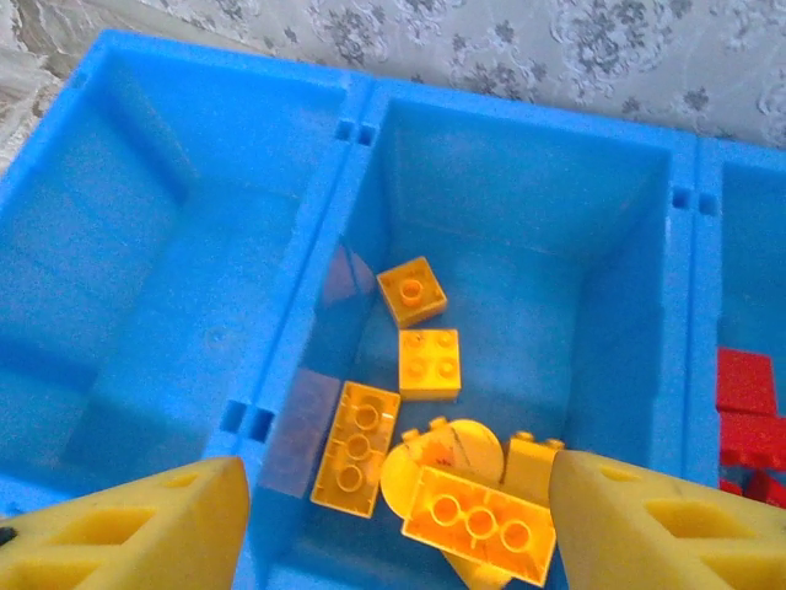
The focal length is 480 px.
Prompt: What's the actual width across the orange-yellow lego @ (418, 370)?
[A] 0.06 m
[B] 0.03 m
Response: [B] 0.03 m

